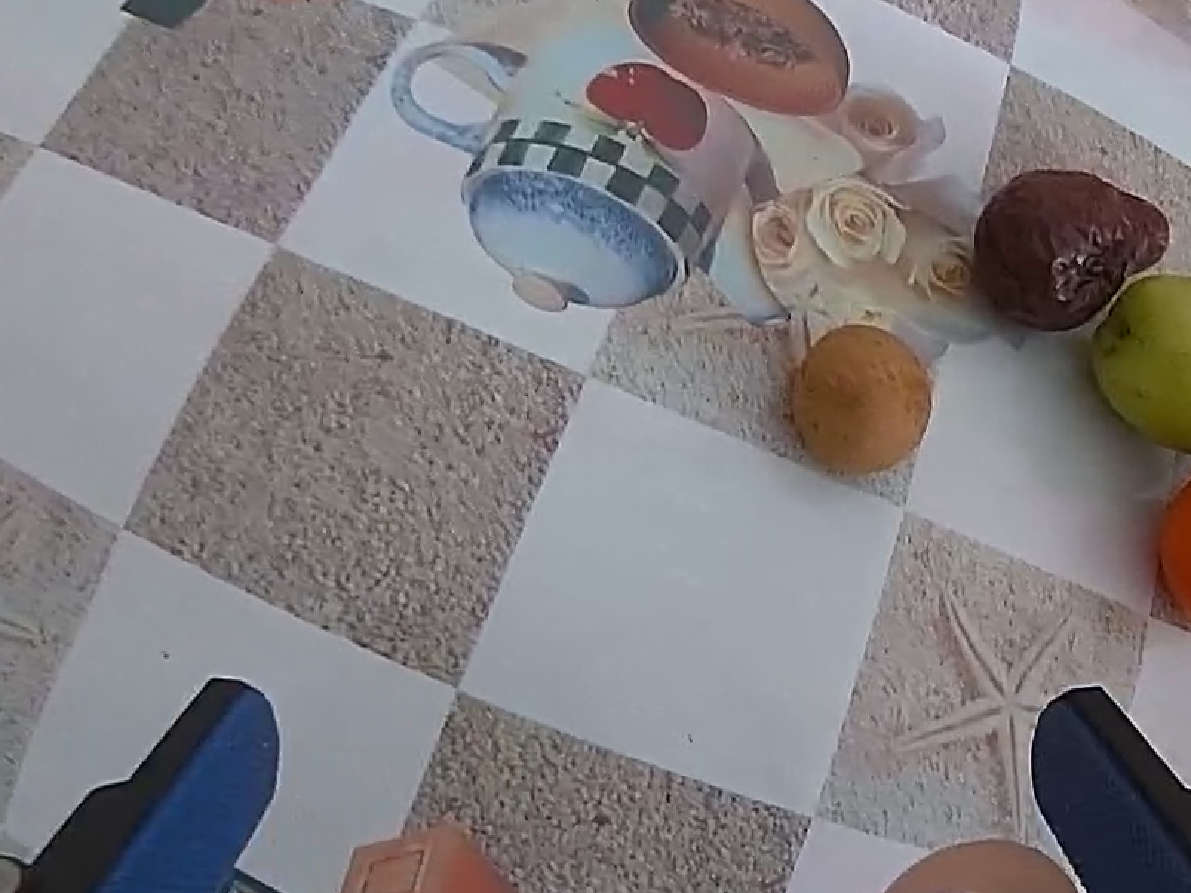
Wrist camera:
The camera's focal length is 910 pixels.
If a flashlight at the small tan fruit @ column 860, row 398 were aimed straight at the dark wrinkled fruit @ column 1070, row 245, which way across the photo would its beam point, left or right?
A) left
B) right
B
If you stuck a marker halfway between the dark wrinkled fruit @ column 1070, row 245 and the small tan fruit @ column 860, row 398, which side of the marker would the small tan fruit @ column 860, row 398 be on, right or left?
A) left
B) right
A
